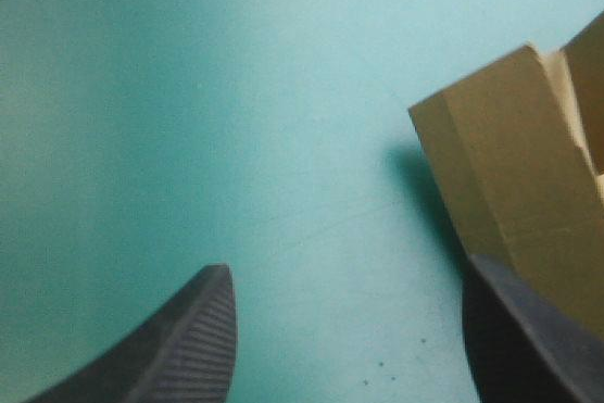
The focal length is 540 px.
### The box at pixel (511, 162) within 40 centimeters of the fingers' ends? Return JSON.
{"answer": true}

